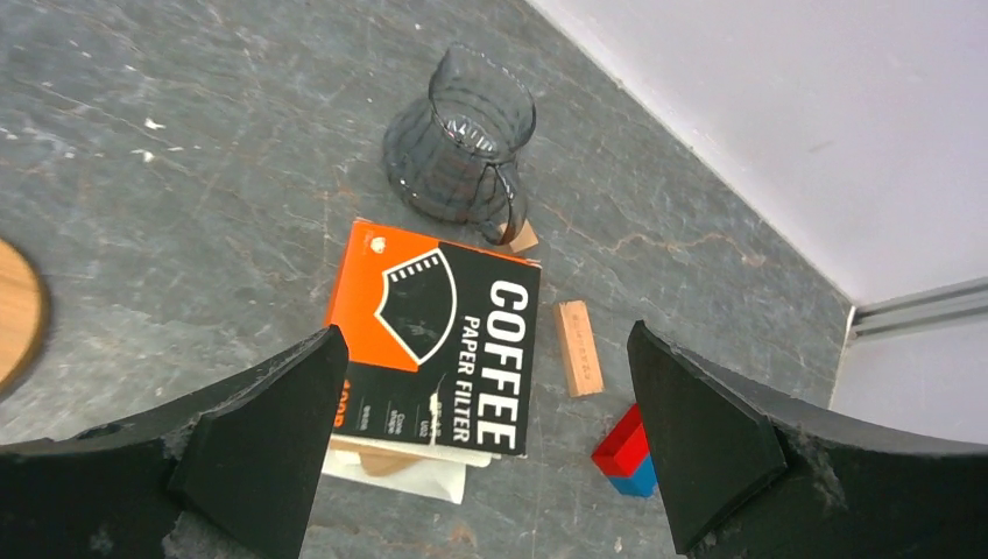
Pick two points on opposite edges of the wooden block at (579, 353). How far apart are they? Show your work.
Physical span ~ 7.3 cm
Edge pixels: (570, 302), (587, 394)
Apparent span = sqrt((587 - 570)**2 + (394 - 302)**2) = 94 px
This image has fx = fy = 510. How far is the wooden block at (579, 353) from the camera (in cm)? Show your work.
Distance = focal length * physical span / apparent span = 510 * 7.3 / 94 = 39.6 cm
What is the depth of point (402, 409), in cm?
29.4
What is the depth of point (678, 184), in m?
0.514
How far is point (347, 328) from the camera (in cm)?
29.7
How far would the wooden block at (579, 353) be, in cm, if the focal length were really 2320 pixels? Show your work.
Distance = focal length * physical span / apparent span = 2320 * 7.3 / 94 = 180.2 cm
